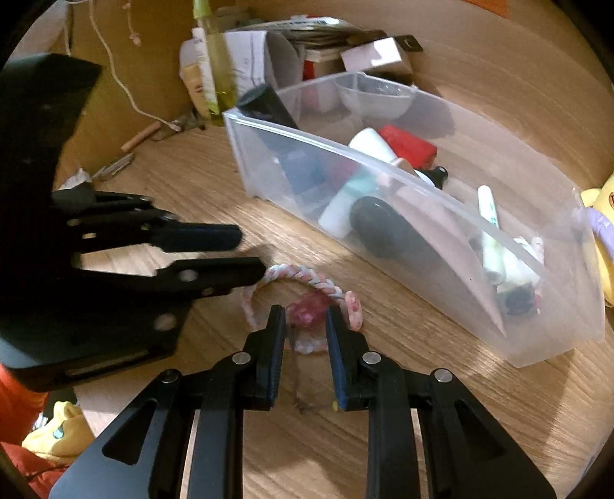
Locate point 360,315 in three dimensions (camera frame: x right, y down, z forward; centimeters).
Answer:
(3.2, 3.4, 12.6)

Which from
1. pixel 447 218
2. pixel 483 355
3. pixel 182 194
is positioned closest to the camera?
pixel 447 218

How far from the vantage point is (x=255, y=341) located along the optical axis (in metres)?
0.09

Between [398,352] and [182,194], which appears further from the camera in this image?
[182,194]

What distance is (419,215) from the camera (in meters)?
0.09

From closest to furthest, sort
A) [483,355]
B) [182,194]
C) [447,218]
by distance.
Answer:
[447,218] < [483,355] < [182,194]

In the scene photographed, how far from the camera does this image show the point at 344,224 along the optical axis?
140 mm

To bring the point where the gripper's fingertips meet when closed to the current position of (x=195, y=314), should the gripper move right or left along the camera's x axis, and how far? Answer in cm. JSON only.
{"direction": "left", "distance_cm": 6.9}

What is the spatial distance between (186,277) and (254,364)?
4.8 centimetres

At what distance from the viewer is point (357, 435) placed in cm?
9.2

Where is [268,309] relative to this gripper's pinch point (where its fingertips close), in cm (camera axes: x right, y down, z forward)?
(-2.1, -0.4, 0.8)

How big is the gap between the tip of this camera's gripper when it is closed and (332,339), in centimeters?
3.7

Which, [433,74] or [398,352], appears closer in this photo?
[398,352]

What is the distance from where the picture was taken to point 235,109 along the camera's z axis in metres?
0.13

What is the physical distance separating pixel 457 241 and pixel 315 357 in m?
0.09

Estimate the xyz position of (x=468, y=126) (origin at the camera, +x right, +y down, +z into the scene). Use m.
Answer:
(0.150, -0.116, 0.151)

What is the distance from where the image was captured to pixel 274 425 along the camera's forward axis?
3.86 inches

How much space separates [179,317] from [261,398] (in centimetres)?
4.4

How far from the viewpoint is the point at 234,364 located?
7.4 centimetres

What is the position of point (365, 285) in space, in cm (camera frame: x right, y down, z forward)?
(3.9, 1.9, 14.2)

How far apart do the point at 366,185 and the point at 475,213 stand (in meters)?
0.05

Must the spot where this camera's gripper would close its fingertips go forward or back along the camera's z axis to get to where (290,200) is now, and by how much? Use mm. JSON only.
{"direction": "forward", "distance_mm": 34}

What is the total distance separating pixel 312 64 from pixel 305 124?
118mm

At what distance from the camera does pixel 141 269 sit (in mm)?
159

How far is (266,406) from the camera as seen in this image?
0.07 metres

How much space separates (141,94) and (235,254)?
36.7cm

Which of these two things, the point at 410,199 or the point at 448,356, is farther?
the point at 448,356
